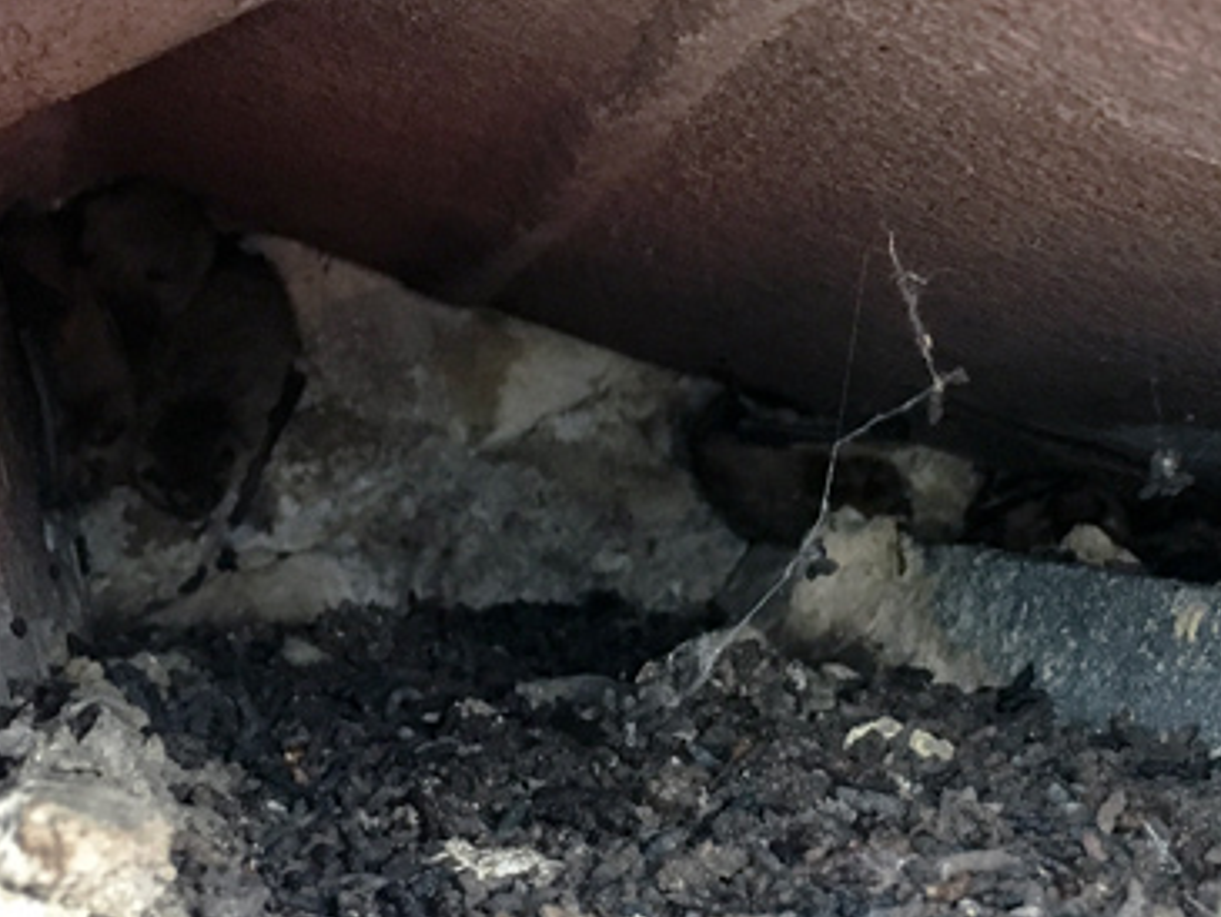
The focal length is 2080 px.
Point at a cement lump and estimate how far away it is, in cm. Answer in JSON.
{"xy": [436, 476], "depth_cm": 31.5}
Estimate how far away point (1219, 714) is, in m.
0.200
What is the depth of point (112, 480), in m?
0.293
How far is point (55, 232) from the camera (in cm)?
27.5
